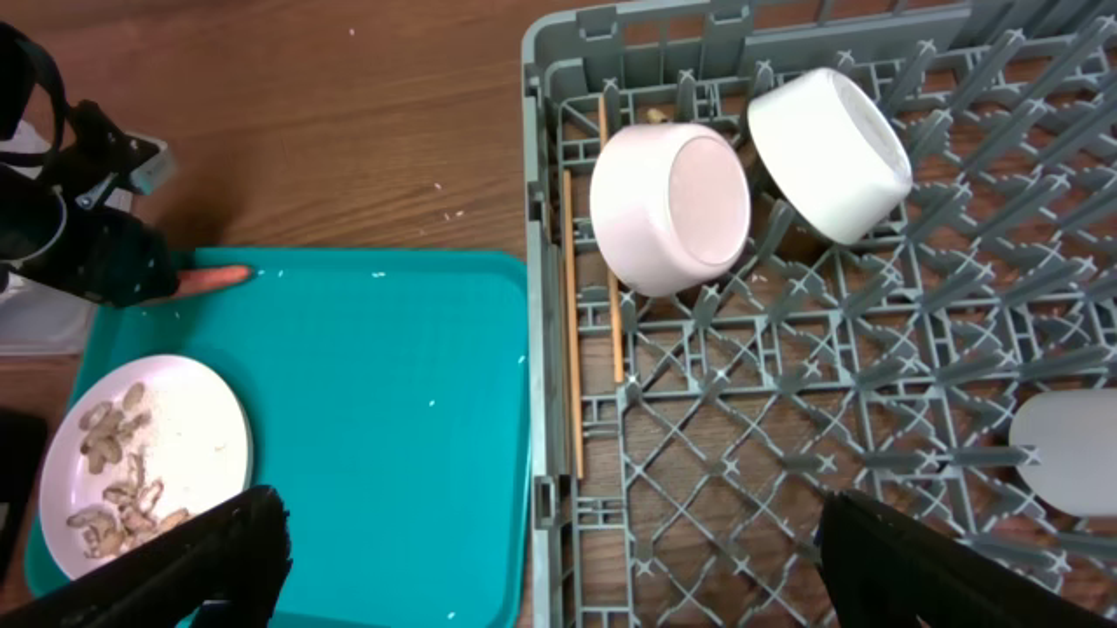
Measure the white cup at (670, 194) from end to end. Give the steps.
True span ≈ 10.6 cm
Opposite edges: (670, 124), (670, 293)
Span in the image = 293 - 124 = 169 px
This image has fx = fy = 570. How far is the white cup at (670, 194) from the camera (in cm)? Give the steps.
Depth = focal length · true span / span in the image = 570 · 10.6 / 169 = 35.8 cm
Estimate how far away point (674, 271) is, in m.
0.350
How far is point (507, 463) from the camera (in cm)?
42.7
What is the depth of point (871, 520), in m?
0.081
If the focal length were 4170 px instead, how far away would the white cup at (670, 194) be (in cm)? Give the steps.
Depth = focal length · true span / span in the image = 4170 · 10.6 / 169 = 261.6 cm
